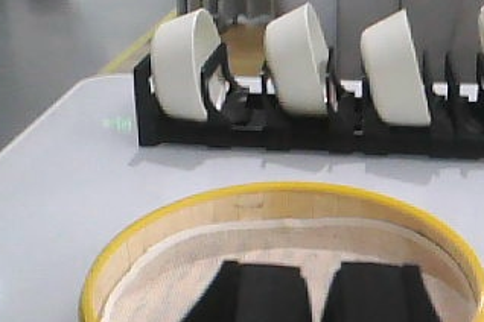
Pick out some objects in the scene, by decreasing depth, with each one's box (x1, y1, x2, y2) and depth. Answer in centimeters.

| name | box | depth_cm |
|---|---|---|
| white cup | [263, 3, 329, 117] | 70.6 |
| white cup | [151, 9, 227, 122] | 70.5 |
| white cup | [361, 9, 431, 126] | 68.8 |

